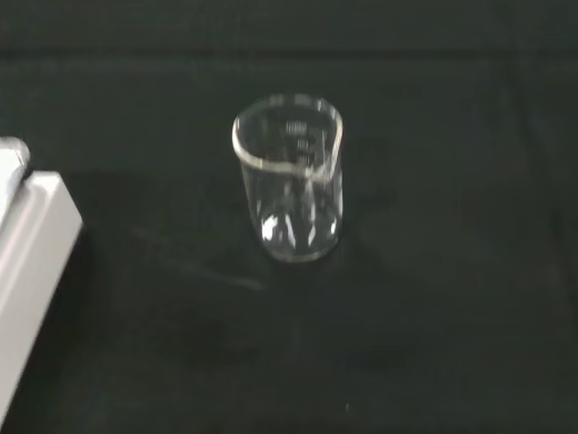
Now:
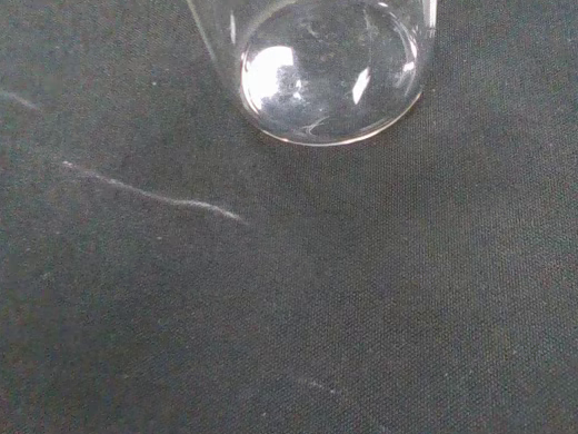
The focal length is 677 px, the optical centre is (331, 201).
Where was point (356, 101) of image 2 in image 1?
[309, 242]
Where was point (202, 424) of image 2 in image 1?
[248, 361]
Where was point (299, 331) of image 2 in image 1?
[286, 329]
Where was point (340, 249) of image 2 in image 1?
[302, 300]
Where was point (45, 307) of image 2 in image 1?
[180, 320]
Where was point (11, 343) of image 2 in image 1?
[167, 333]
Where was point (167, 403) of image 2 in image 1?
[234, 354]
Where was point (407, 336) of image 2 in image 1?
[328, 331]
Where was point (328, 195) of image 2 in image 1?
[298, 279]
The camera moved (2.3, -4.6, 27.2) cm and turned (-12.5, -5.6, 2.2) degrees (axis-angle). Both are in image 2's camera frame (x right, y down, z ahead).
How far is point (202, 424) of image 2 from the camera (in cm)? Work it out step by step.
Same point in image 1: (248, 361)
Lens distortion: small
Without the rotation = (248, 361) rotated by (12.5, 5.6, -2.2) degrees = (319, 211)
Disparity in y = 211 - 424 = -213 px
Pixels from centre = 211 - 201 = 10 px
Depth = (focal length × move down - pixels from centre × move ahead) / disparity = (677 × (-4.6) - 10 × 27.2) / (-213) = (-3114.2 - 272) / (-213) = -3386.2 / (-213) = 15.9 cm
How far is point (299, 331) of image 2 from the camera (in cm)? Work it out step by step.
Same point in image 1: (286, 329)
Lens distortion: small
Without the rotation = (286, 329) rotated by (12.5, 5.6, -2.2) degrees = (355, 180)
Disparity in y = 180 - 331 = -151 px
Pixels from centre = 180 - 201 = -21 px
Depth = (focal length × move down - pixels from centre × move ahead) / disparity = (677 × (-4.6) - (-21) × 27.2) / (-151) = (-3114.2 - (-571.2)) / (-151) = -2543 / (-151) = 16.8 cm
